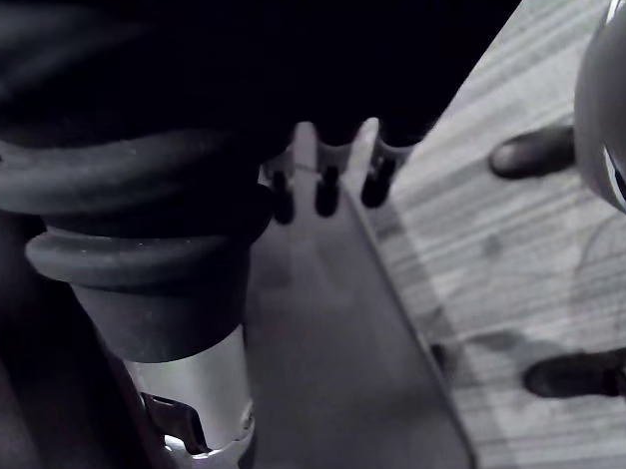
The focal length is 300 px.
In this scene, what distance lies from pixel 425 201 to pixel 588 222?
248mm

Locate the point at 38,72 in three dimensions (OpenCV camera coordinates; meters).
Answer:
(-0.035, -0.021, 0.038)

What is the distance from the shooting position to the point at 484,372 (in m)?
0.586

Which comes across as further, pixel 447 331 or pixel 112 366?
pixel 447 331

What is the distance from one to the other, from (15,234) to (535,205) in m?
0.637

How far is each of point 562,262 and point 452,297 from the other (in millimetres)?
181

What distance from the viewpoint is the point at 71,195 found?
0.157 feet

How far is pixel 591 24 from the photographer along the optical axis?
0.465 m

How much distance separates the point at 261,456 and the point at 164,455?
8.2 centimetres

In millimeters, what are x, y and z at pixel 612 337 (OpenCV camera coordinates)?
(494, 171, 499)

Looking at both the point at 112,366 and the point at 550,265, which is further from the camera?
the point at 550,265

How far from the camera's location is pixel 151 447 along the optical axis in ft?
0.313

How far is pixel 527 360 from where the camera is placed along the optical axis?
55.4cm

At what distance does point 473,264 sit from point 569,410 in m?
0.308

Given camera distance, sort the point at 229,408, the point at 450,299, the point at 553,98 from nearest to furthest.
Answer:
the point at 229,408, the point at 553,98, the point at 450,299

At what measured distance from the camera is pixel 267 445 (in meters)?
0.165

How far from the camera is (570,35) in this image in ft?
1.566

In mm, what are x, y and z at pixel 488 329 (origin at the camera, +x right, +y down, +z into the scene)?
(330, 180, 573)

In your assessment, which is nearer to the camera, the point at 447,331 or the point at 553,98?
the point at 553,98

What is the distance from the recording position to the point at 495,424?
590mm

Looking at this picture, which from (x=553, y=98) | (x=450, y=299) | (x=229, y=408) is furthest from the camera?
(x=450, y=299)

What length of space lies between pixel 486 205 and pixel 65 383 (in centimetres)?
60.8

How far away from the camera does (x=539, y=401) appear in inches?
21.85
